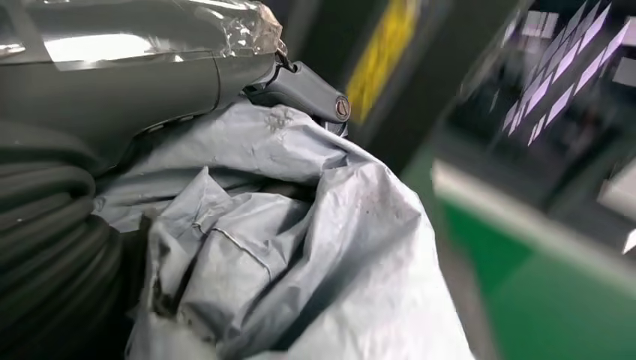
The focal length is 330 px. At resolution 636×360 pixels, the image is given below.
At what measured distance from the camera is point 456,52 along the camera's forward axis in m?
0.268

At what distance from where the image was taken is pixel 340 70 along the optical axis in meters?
0.294

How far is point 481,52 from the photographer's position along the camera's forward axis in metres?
0.265

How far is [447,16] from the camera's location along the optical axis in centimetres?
25.6

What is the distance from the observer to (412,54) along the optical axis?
0.276 metres

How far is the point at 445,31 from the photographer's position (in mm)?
262

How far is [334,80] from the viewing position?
0.299m

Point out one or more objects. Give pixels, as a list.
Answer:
- film (300, 248)
